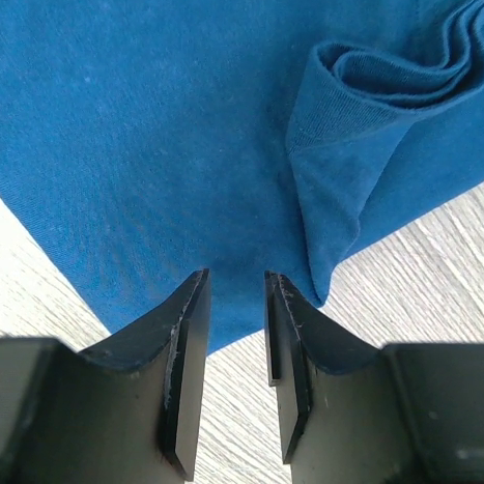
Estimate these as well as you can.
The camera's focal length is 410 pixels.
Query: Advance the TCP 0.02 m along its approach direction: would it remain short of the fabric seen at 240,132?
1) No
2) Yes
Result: 2
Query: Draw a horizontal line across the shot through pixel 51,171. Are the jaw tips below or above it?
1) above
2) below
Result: 2
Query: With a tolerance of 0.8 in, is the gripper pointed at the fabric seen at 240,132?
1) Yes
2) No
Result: 2
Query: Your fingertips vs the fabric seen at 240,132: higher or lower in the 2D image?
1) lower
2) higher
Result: 1
